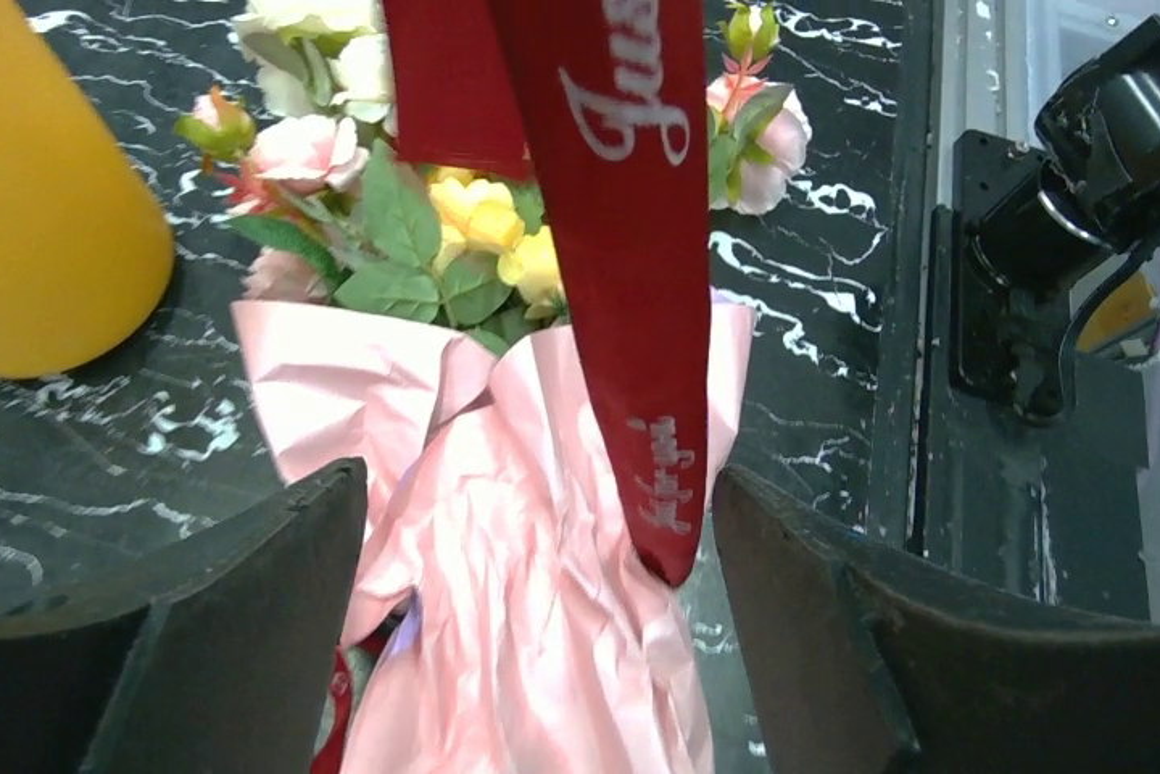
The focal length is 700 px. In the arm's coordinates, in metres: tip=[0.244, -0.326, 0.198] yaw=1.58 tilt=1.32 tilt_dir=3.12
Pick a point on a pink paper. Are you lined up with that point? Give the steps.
Pink paper: at (543, 678)
Going straight down, the gripper lands at: (498, 580)
Offset right in the image: about 0.017 m
Offset up in the image: about -0.033 m
Image right, in the arm's axes = (cos(yaw), sin(yaw)) = (cos(1.58), sin(1.58)) = (-0.009, 1.000)
Image up, in the arm's axes = (-sin(yaw), cos(yaw)) = (-1.000, -0.009)
Move = offset right * image right + offset up * image up = 0.017 * (-0.009, 1.000) + (-0.033) * (-1.000, -0.009) = (0.033, 0.017) m
Goal = tip + move = (0.244, -0.326) + (0.033, 0.017) = (0.277, -0.309) m
Distance to move = sqrt(0.033^2 + 0.017^2) = 0.037 m
Lined up (within 0.02 m)? 0.037 >= 0.02, so no
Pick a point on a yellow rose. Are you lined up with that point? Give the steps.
Yellow rose: at (529, 270)
Going straight down, the gripper lands at: (498, 580)
Offset right in the image: about 0.008 m
Offset up in the image: about 0.133 m
Image right, in the arm's axes = (cos(yaw), sin(yaw)) = (cos(1.58), sin(1.58)) = (-0.009, 1.000)
Image up, in the arm's axes = (-sin(yaw), cos(yaw)) = (-1.000, -0.009)
Move = offset right * image right + offset up * image up = 0.008 * (-0.009, 1.000) + 0.133 * (-1.000, -0.009) = (-0.133, 0.007) m
Goal = tip + move = (0.244, -0.326) + (-0.133, 0.007) = (0.111, -0.319) m
Distance to move = sqrt((-0.133)^2 + 0.007^2) = 0.133 m
Lined up (within 0.02 m)? 0.133 >= 0.02, so no
